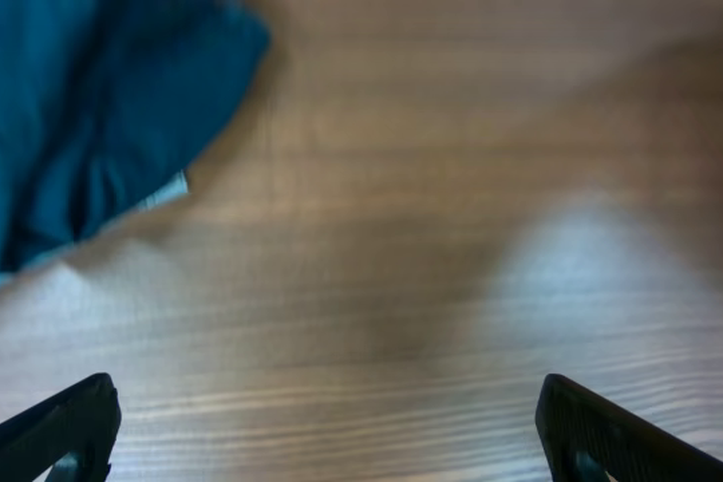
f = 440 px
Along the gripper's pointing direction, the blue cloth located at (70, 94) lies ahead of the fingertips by 17.9 centimeters.
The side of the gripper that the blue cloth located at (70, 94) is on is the left.
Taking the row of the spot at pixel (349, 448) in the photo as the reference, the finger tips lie above it.
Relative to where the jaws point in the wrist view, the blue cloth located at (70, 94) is 4.1 centimeters up.
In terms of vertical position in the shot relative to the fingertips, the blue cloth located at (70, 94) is further up.
